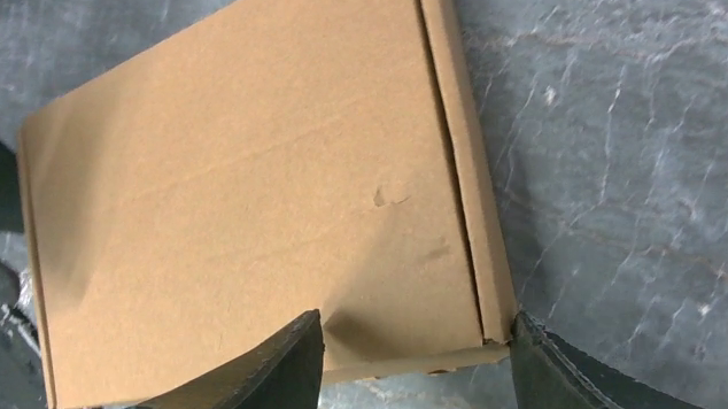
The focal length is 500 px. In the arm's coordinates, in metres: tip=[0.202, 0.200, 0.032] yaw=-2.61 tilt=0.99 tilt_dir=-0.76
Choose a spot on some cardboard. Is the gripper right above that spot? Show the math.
Cardboard: at (255, 179)
Spot straight below the gripper: (414, 320)
Offset right in the picture ≈ -0.056 m
Offset up in the picture ≈ 0.046 m
Picture right, in the arm's axes = (cos(yaw), sin(yaw)) = (cos(-2.61), sin(-2.61)) = (-0.862, -0.507)
Picture up, in the arm's axes = (-sin(yaw), cos(yaw)) = (0.507, -0.862)
Move = offset right × picture right + offset up × picture up = -0.056 × (-0.862, -0.507) + 0.046 × (0.507, -0.862) = (0.072, -0.011) m
Goal = tip + move = (0.202, 0.200) + (0.072, -0.011) = (0.274, 0.189) m
Distance to move = √(0.072² + (-0.011)²) = 0.073 m
Lined up (within 0.02 m)? 0.073 ≥ 0.02, so no
